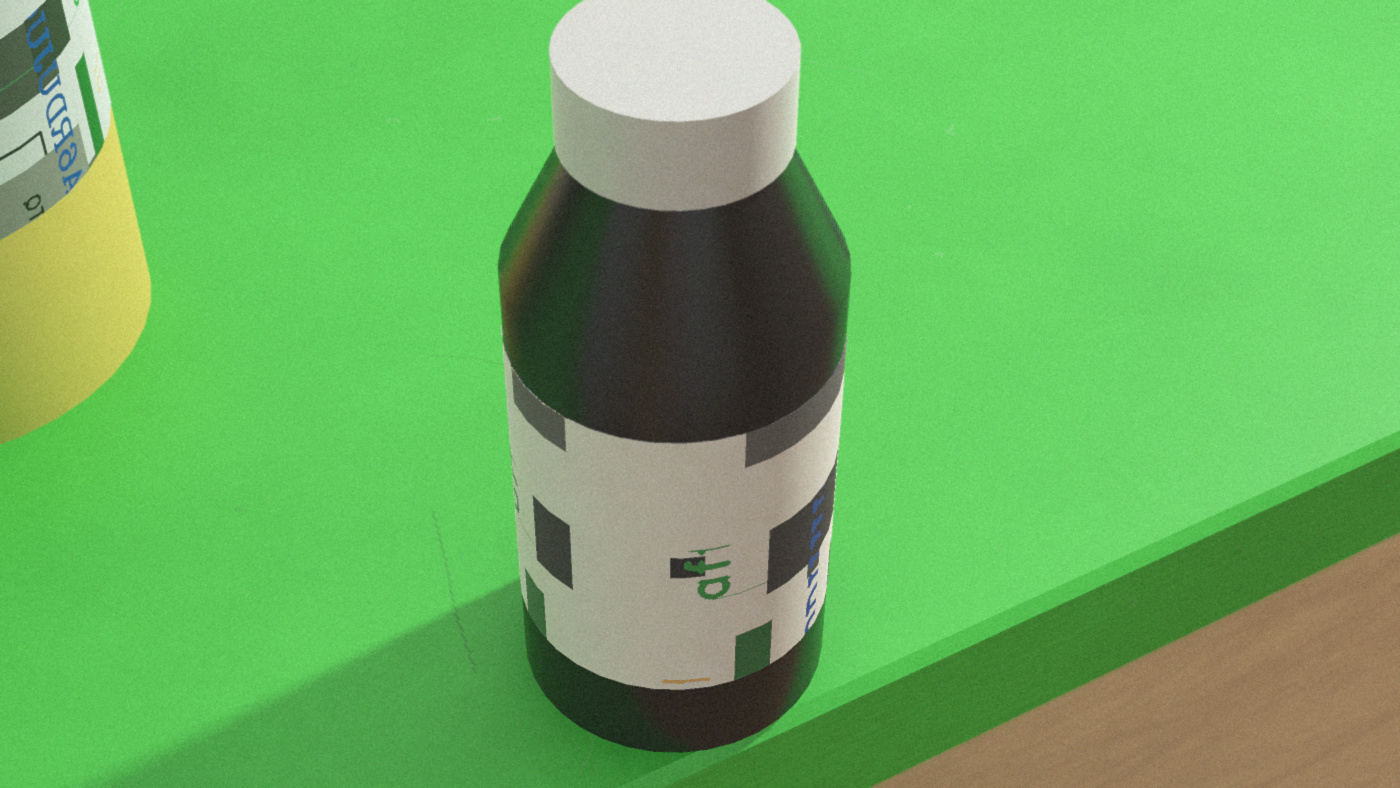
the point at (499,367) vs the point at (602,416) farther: the point at (499,367)
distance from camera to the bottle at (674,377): 0.25 m
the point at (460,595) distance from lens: 0.33 m
